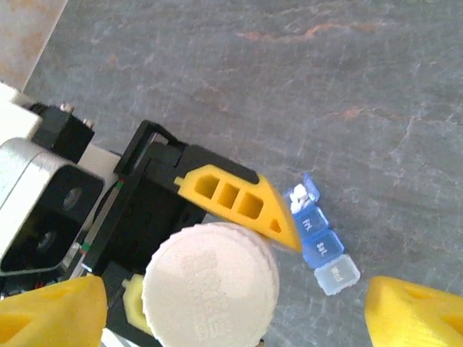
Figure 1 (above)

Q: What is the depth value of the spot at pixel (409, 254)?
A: Around 33.8 centimetres.
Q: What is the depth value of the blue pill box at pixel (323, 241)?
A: Around 35.3 centimetres.
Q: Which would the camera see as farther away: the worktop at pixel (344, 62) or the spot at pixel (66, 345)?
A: The worktop at pixel (344, 62).
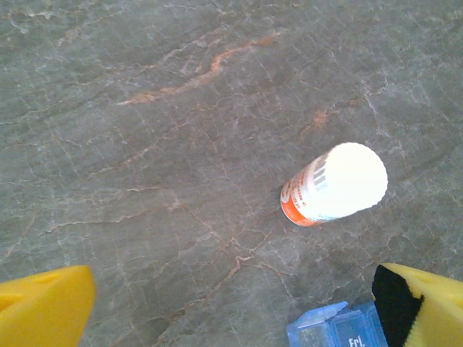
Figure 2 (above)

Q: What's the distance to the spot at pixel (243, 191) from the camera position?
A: Around 24.2 centimetres.
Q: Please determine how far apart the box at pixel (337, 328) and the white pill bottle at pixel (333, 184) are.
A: Around 11.0 centimetres.
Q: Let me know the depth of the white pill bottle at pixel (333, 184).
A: Around 16.5 centimetres.
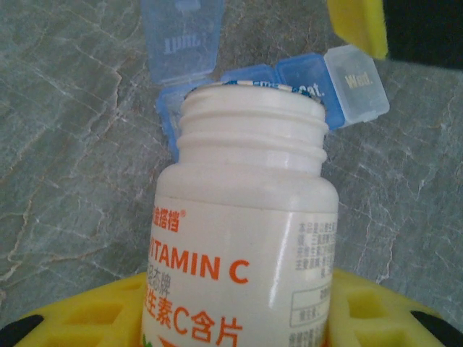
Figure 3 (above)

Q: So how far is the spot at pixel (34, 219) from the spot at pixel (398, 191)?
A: Around 19.3 centimetres.
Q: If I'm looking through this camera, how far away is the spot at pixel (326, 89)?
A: Around 13.9 centimetres.
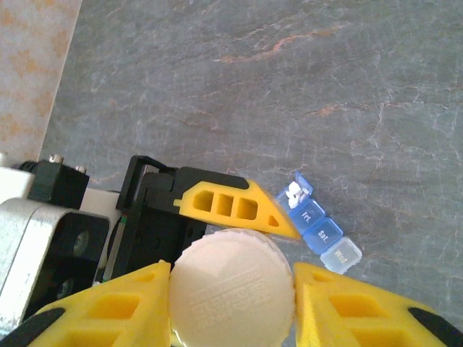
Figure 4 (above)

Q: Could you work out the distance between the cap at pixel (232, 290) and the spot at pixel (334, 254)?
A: Around 26.5 centimetres.
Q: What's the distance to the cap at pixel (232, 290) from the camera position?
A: Around 8.3 centimetres.
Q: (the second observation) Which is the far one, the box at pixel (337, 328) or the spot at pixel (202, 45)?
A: The spot at pixel (202, 45).
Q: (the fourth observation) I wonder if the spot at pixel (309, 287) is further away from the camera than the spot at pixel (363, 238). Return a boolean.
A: False
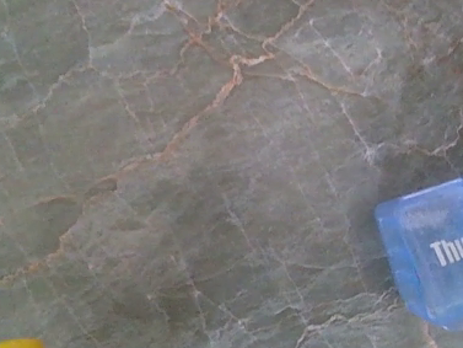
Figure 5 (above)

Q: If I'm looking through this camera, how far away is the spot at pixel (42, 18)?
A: Around 15.8 centimetres.
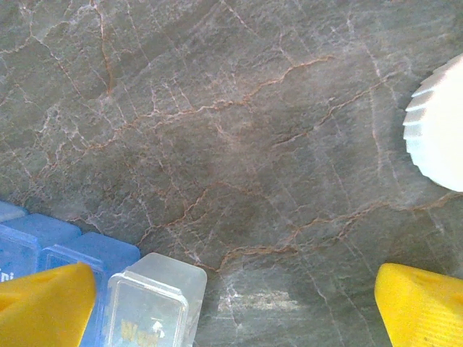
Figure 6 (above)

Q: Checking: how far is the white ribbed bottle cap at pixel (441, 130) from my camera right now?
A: Around 7.1 centimetres.
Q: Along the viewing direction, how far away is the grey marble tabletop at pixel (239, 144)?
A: Around 10.0 centimetres.
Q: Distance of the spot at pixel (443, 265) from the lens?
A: Around 8.8 centimetres.
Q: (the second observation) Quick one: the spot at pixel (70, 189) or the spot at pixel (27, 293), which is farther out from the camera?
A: The spot at pixel (70, 189).
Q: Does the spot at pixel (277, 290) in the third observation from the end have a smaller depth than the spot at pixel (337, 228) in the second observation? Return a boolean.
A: True
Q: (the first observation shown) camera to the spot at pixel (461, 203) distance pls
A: Around 32.3 centimetres.
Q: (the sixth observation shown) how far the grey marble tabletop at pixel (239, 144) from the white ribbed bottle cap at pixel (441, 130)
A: Around 5.8 centimetres.
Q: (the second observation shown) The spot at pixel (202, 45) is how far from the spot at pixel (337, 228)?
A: Around 21.4 centimetres.
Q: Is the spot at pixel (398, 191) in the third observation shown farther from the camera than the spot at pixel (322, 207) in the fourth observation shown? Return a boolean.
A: False
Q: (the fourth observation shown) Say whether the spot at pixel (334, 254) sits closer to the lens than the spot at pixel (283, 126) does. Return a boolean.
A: True
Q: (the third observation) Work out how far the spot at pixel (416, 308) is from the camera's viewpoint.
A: Around 6.1 centimetres.
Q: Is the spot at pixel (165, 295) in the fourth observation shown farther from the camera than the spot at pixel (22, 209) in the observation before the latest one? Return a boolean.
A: False
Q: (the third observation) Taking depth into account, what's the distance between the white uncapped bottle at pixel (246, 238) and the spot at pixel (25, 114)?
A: Around 12.5 centimetres.
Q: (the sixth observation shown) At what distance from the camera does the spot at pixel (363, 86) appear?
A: Around 8.8 centimetres.
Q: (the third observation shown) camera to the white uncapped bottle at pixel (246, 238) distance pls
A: Around 5.4 centimetres.
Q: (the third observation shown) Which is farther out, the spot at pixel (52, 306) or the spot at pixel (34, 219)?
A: The spot at pixel (34, 219).
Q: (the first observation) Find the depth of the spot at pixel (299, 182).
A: Around 39.3 centimetres.
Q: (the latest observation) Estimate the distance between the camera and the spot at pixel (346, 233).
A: Around 9.4 centimetres.
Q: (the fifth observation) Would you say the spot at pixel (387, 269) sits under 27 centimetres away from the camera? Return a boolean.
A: True
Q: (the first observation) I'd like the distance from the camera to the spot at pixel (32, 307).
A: Around 7.3 centimetres.
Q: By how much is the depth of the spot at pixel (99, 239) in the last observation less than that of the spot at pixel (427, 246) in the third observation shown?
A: 5.9 centimetres.
